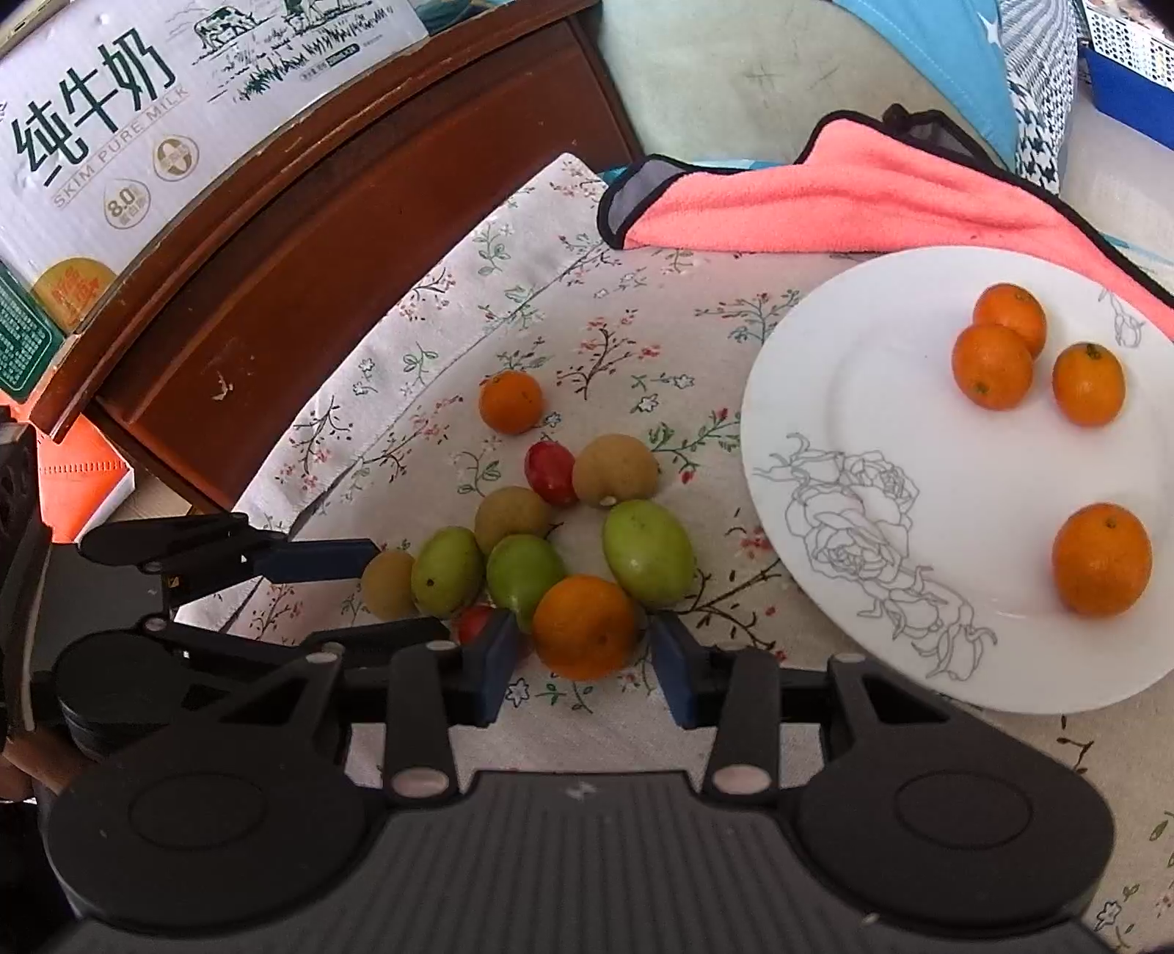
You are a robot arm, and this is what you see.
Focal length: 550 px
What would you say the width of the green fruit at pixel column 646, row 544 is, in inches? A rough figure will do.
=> Approximately 1 in
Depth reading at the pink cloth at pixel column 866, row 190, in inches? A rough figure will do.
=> Approximately 9 in
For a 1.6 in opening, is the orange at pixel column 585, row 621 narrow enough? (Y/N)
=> Y
